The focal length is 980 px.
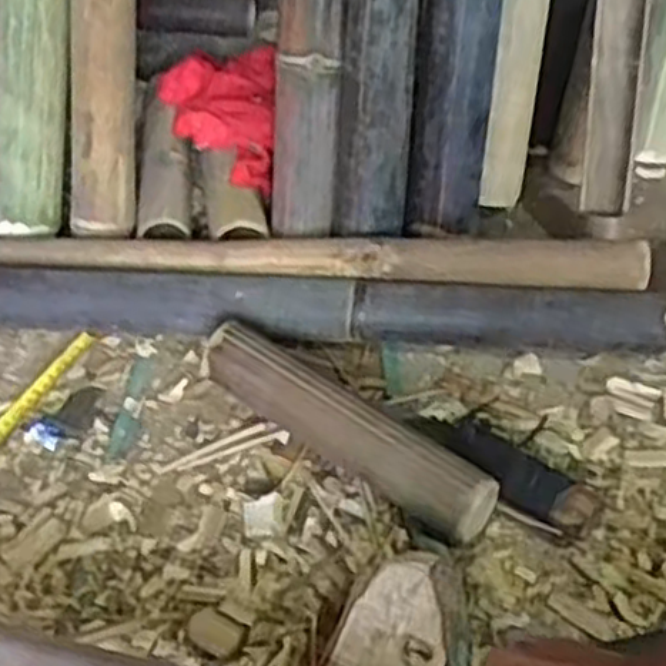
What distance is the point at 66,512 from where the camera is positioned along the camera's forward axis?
0.77m

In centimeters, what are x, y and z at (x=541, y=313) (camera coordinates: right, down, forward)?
(17.7, -1.7, 84.2)

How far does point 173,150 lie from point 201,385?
302 millimetres

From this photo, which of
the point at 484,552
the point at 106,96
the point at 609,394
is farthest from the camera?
the point at 106,96

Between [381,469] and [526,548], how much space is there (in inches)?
4.74

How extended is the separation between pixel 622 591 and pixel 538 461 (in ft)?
0.41

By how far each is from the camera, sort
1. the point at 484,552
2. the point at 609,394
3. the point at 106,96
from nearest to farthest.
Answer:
the point at 484,552 < the point at 609,394 < the point at 106,96

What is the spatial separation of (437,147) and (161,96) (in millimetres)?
312

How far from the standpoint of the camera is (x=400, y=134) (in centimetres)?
88.2

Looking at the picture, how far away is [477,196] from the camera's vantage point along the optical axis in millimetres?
955

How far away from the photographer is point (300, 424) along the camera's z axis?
0.77 meters

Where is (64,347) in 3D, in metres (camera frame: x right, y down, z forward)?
(-0.245, 0.013, 0.892)

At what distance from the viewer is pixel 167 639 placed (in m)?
0.68

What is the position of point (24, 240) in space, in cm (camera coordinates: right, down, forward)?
(-29.4, -8.9, 92.9)

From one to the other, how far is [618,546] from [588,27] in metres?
0.51

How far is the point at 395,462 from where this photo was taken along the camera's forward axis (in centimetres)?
73.1

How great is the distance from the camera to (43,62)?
911mm

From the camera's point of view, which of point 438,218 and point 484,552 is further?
point 438,218

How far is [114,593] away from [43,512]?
0.10 m

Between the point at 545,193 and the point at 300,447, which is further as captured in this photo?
the point at 545,193

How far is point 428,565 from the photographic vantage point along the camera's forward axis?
656mm

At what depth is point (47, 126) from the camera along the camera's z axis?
929mm
